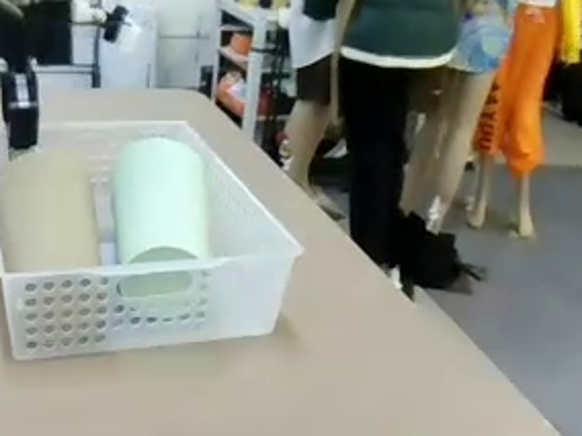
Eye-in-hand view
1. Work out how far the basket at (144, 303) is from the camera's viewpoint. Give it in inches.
Roughly 19.1 in.
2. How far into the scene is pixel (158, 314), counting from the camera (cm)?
Roughly 49.5 cm.
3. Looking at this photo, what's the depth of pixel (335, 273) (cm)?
Approximately 65.6 cm.
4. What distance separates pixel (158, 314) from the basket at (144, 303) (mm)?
About 15 mm, straight-line.
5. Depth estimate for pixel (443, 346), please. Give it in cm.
About 56.7 cm from the camera.
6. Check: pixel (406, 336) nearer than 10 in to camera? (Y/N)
N
